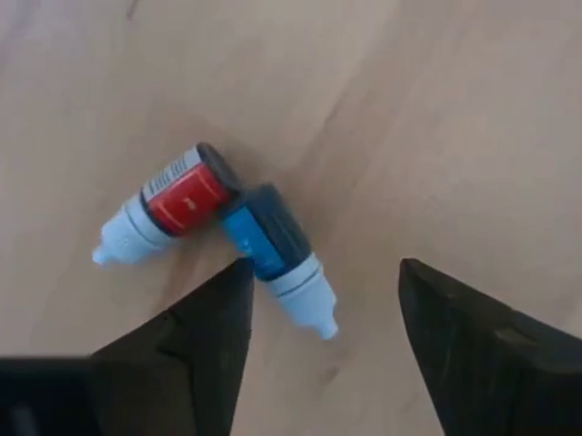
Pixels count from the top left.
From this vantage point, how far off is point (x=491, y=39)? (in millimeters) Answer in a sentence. Relative to the camera, point (x=491, y=39) sits at a depth of 114 mm.
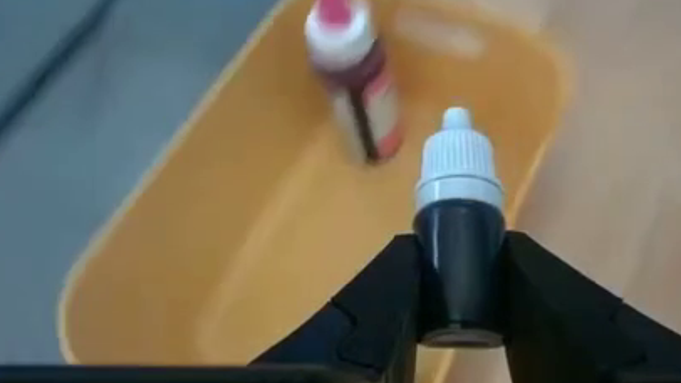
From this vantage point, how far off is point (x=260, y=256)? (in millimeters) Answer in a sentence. Relative to the camera, point (x=260, y=256) sits at a depth of 289 mm.
